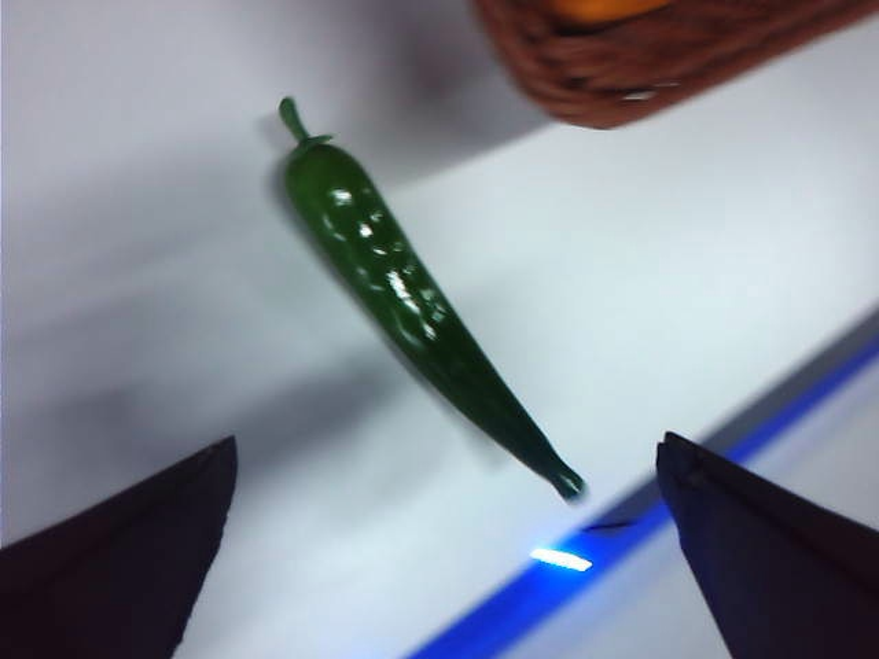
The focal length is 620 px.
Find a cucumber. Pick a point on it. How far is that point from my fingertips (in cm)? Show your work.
Where the fingertips would meet: at (449, 456), depth ≈ 13.3 cm
Cucumber: at (414, 304), depth ≈ 23.1 cm
Forward = object depth - fingertip depth = 23.1 - 13.3 = 9.8 cm
Right of the fingertips ≈ -1.3 cm
Down from the fingertips ≈ -3.7 cm
Distance = √(forward² + right² + down²) = √(9.8² + (-1.3)² + (-3.7)²) = 10.6 cm
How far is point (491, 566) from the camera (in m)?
0.26
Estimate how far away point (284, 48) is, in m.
0.25
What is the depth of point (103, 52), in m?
0.23
